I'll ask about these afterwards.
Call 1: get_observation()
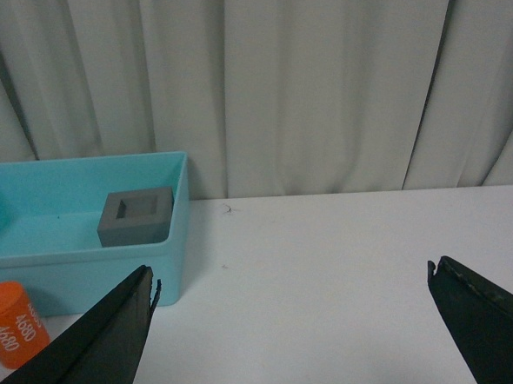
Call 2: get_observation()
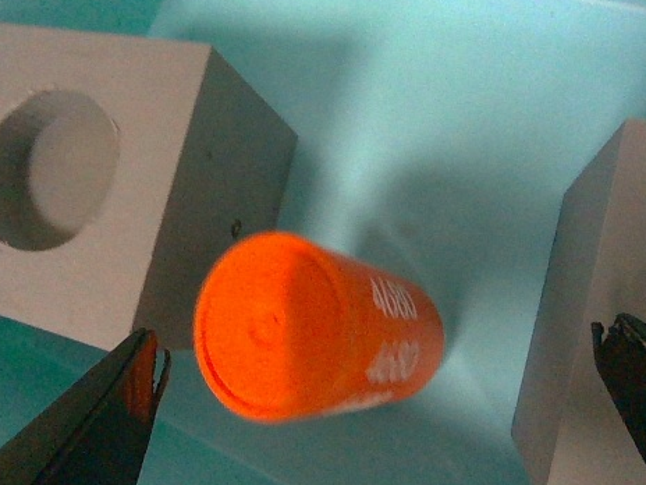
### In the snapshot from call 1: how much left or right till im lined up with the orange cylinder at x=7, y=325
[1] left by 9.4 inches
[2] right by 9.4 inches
1

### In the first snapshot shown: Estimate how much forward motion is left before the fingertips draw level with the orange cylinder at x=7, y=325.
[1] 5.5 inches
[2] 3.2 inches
1

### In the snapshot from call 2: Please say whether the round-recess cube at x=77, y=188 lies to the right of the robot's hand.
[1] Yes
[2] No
2

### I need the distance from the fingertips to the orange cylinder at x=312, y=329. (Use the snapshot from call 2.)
0.4 inches.

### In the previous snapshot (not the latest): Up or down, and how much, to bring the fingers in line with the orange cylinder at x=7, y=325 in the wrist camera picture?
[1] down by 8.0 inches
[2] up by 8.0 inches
1

